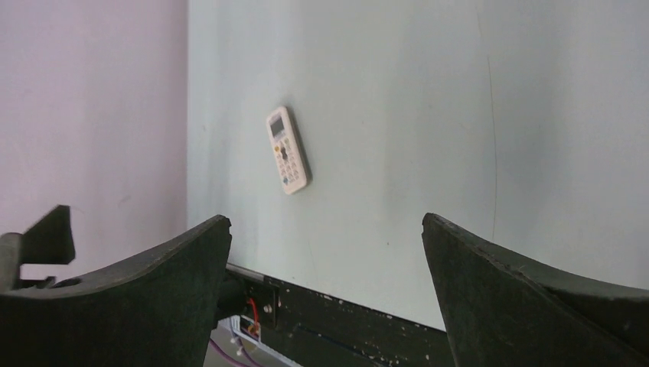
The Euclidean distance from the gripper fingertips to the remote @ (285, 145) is 36.3 centimeters.
